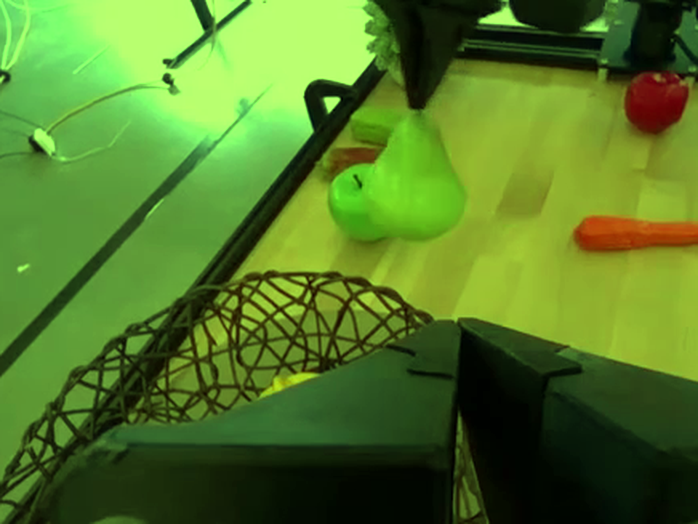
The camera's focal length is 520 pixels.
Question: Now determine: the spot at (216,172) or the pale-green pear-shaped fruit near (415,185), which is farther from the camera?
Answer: The spot at (216,172)

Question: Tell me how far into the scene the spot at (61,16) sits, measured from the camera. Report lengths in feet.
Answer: 12.7 ft

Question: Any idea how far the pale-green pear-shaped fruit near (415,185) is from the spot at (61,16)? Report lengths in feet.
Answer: 14.5 ft

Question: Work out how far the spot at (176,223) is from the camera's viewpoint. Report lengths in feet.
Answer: 6.9 ft

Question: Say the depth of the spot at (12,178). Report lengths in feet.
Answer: 8.3 ft

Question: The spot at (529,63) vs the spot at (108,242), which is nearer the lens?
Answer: The spot at (529,63)

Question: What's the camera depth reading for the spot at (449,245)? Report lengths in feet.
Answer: 1.8 ft

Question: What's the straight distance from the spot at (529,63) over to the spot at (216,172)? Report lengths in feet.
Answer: 5.7 ft

